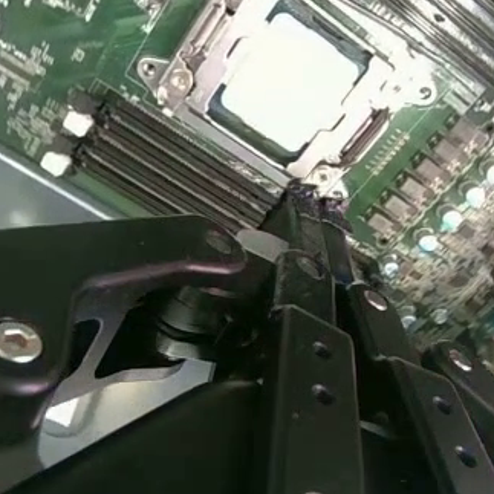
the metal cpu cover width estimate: 7.6 cm
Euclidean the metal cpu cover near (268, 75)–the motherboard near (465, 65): 7.6 cm
